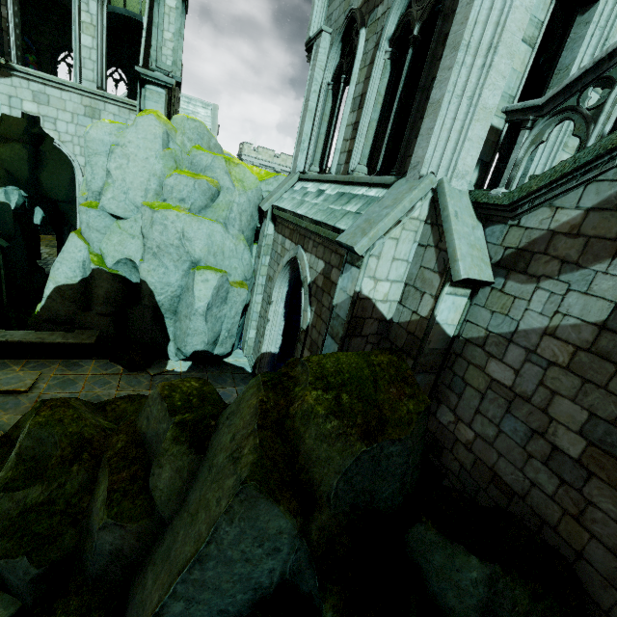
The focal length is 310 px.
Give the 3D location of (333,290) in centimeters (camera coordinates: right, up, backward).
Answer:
(56, 41, -709)

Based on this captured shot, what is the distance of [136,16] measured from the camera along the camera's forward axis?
22.2 m

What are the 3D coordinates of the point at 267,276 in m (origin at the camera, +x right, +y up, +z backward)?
(-1.58, 1.25, -11.91)

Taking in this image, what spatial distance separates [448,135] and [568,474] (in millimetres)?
5204

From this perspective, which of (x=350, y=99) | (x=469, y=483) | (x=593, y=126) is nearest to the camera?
(x=593, y=126)

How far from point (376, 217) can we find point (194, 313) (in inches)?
279

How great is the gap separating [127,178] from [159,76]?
3.52 m

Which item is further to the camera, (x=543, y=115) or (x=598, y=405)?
(x=543, y=115)

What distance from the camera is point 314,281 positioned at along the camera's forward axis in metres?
8.01

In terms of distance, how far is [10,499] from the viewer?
4.74 meters

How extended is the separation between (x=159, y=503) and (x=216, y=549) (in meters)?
1.49

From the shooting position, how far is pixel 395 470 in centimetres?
422

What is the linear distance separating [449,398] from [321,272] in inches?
157

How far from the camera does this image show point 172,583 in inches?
136

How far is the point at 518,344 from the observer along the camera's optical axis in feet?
15.2

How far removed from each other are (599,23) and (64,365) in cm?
1556

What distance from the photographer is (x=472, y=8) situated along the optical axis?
15.1ft

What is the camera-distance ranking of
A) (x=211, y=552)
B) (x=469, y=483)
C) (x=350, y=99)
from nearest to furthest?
(x=211, y=552) < (x=469, y=483) < (x=350, y=99)

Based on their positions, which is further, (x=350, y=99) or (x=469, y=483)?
(x=350, y=99)

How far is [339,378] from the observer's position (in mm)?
4430

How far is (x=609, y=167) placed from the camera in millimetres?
3768

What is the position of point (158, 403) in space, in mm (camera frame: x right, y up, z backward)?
(-2551, -1616, -5250)

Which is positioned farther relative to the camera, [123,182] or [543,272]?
[123,182]
